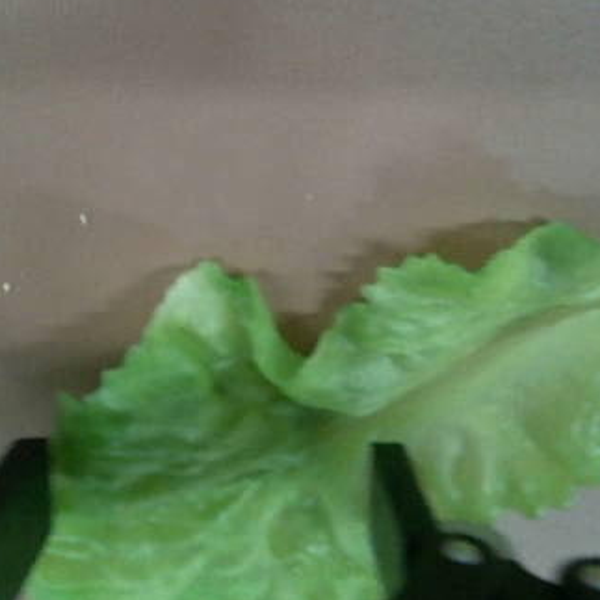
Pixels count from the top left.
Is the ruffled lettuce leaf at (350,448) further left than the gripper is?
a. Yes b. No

b

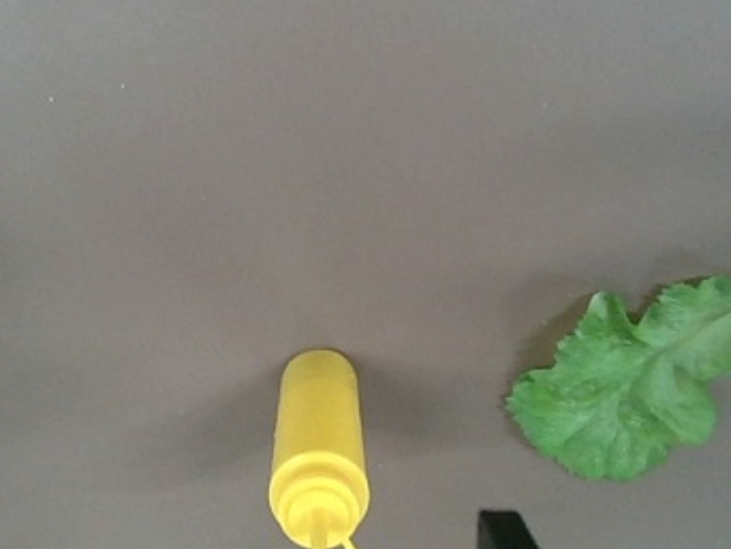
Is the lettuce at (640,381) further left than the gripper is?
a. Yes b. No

b

